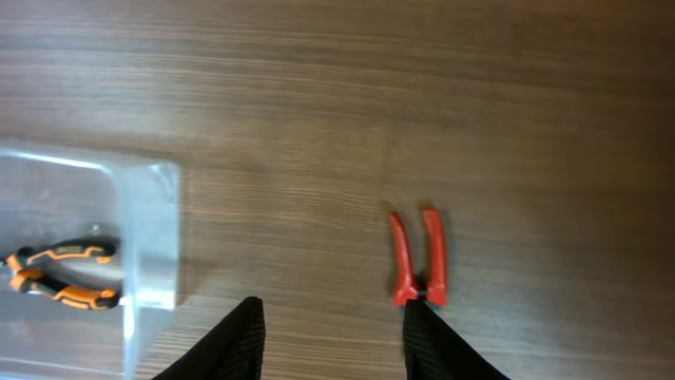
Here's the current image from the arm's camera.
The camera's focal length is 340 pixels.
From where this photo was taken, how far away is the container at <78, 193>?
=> Roughly 333 mm from the viewpoint.
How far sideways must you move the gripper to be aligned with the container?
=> 253 mm to the left, more or less.
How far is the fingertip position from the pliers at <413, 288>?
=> 258 mm, roughly.
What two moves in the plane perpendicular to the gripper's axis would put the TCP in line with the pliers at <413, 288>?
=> To line the gripper up with the pliers at <413, 288> in its own frame, it should move 76 mm to the right and 156 mm down.
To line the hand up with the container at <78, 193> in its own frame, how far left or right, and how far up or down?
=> Move the gripper 253 mm to the left and 72 mm down.
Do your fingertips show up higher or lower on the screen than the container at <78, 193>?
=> In the image, the fingertips appear lower than the container at <78, 193>.
